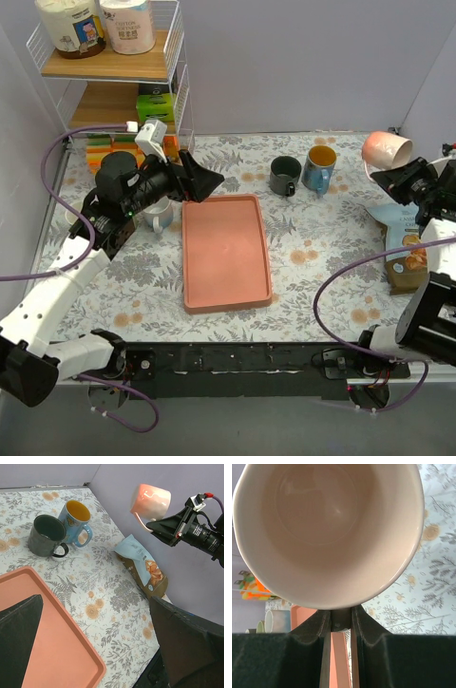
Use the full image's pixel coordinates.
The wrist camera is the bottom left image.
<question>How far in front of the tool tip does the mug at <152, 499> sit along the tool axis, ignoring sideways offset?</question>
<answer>38 cm</answer>
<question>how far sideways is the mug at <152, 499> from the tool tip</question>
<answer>14 cm to the right</answer>
